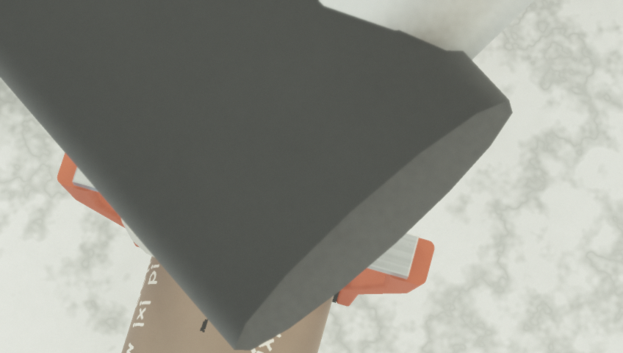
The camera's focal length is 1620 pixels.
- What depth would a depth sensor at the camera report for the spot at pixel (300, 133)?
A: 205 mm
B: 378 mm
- B
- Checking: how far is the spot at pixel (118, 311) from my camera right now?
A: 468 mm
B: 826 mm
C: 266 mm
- B
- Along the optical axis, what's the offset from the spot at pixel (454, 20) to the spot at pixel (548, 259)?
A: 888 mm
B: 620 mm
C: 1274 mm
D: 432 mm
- D
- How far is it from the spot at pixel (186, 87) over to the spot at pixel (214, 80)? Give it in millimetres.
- 8 mm.
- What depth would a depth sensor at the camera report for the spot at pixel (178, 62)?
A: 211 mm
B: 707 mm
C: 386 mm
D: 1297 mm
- C
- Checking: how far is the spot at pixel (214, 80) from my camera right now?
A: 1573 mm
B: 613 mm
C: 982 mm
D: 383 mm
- D
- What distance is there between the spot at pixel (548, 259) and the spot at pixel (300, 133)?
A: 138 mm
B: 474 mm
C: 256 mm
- B
